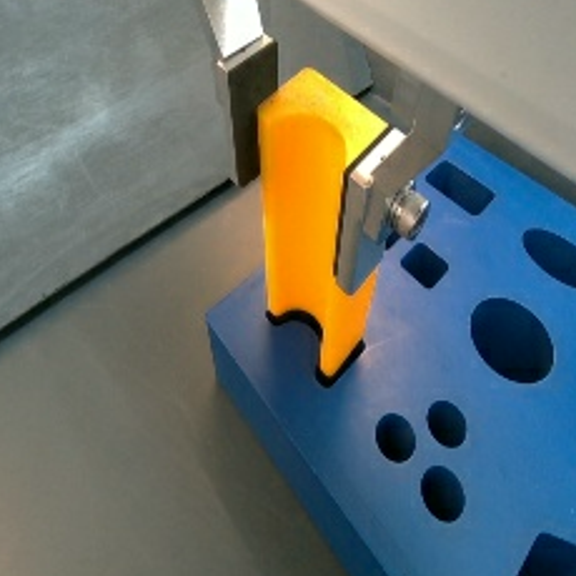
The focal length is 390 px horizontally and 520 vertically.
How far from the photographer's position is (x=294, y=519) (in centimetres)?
21.4

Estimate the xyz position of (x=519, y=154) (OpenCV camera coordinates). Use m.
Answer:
(0.208, -0.090, 0.350)

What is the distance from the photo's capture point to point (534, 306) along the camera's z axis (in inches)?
8.82

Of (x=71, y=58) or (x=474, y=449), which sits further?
(x=71, y=58)

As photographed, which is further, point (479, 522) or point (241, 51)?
point (479, 522)

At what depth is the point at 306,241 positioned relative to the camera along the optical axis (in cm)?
18.3

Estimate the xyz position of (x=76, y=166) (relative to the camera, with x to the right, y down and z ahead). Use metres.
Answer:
(-0.162, -0.070, 0.295)

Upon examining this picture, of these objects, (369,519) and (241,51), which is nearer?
(241,51)

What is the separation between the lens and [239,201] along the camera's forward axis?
34.6cm

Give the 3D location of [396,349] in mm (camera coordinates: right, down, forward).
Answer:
(58, 25, 210)

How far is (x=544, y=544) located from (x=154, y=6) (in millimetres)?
385

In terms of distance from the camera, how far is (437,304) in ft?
0.739

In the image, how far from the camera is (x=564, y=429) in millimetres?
187

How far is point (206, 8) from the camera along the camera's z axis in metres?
0.124

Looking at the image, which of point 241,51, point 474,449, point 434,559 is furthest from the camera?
point 474,449

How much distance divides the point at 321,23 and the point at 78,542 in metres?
0.400

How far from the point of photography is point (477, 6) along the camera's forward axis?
0.209ft

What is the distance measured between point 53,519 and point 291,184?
0.191 m

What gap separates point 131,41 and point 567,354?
1.151 ft

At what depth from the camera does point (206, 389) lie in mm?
254

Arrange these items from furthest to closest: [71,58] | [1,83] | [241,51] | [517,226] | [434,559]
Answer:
[71,58] → [1,83] → [517,226] → [434,559] → [241,51]

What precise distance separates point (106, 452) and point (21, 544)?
5.2 centimetres
